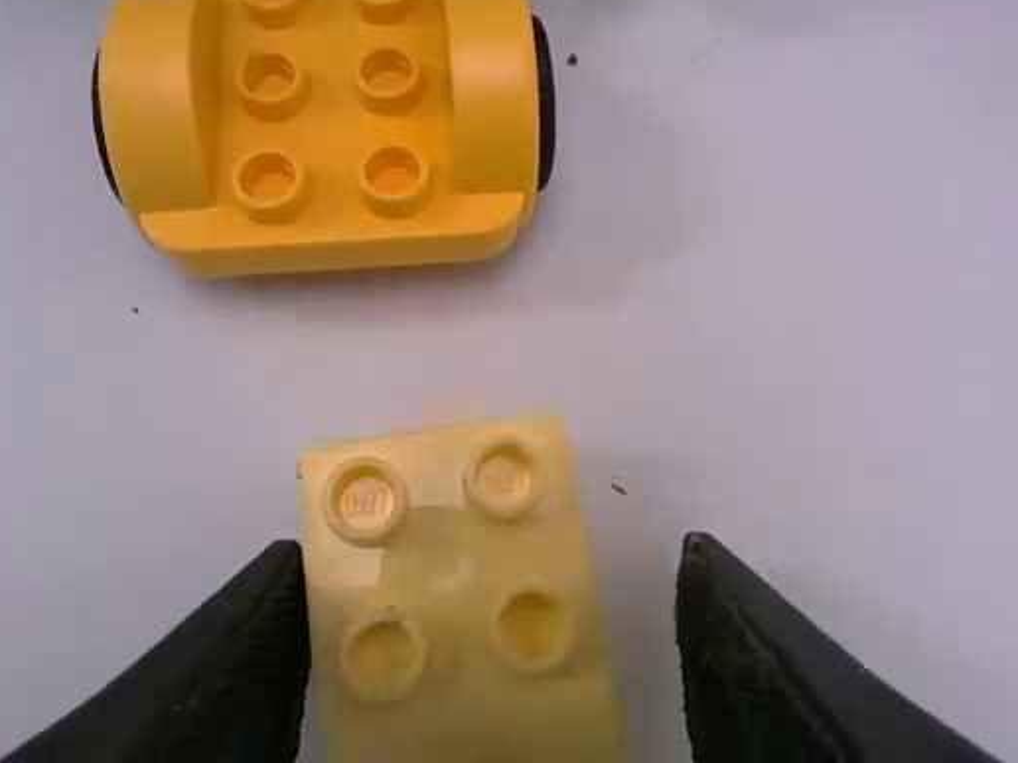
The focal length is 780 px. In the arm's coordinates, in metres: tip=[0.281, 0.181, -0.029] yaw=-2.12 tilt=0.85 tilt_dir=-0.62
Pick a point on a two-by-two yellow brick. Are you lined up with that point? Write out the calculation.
Two-by-two yellow brick: at (456, 706)
Going straight down, the gripper lands at: (493, 582)
Gap right in the image ≈ -0.004 m
Gap up in the image ≈ -0.013 m
Image right, in the arm's axes = (cos(yaw), sin(yaw)) = (cos(-2.12), sin(-2.12)) = (-0.522, -0.853)
Image up, in the arm's axes = (-sin(yaw), cos(yaw)) = (0.853, -0.522)
Move = gap right * image right + gap up * image up = -0.004 * (-0.522, -0.853) + (-0.013) * (0.853, -0.522) = (-0.009, 0.010) m
New position = tip + move = (0.281, 0.181) + (-0.009, 0.010) = (0.272, 0.191) m
Length of the move = sqrt((-0.009)^2 + 0.010^2) = 0.013 m
Lined up (within 0.02 m)? 0.013 < 0.02, so yes
